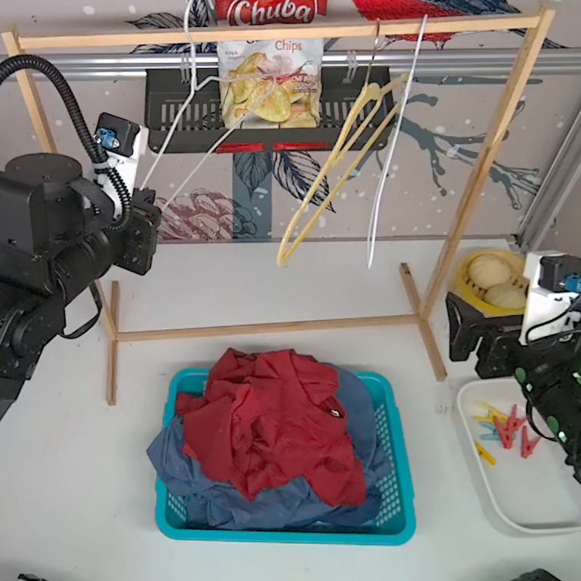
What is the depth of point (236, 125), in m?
0.90
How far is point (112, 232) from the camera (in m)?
0.52
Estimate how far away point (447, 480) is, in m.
0.90
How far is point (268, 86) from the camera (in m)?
0.87
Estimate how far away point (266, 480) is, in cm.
79.1
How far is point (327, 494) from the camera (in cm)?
77.1
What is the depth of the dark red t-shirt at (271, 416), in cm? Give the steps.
Edges: (271, 350), (271, 482)
Actual size ≈ 18.4 cm
Size in the image = 482 − 350 = 132 px
Focal length ≈ 560 px
Depth = focal length × actual size / size in the image = 560 × 18.4 / 132 = 78.1 cm
